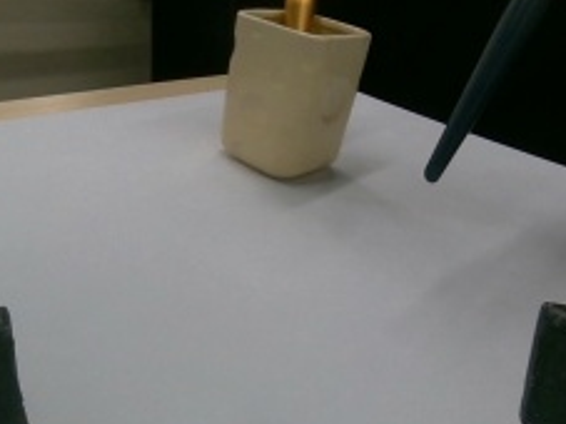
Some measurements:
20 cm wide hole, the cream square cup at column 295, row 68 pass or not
yes
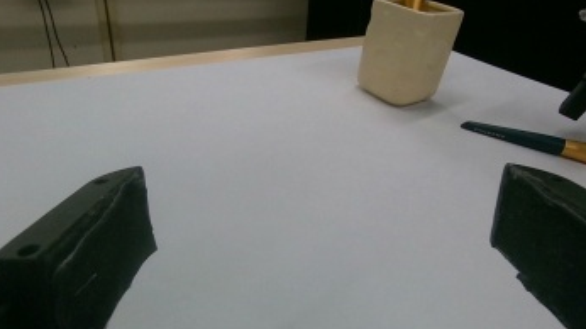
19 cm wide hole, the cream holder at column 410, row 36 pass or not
yes
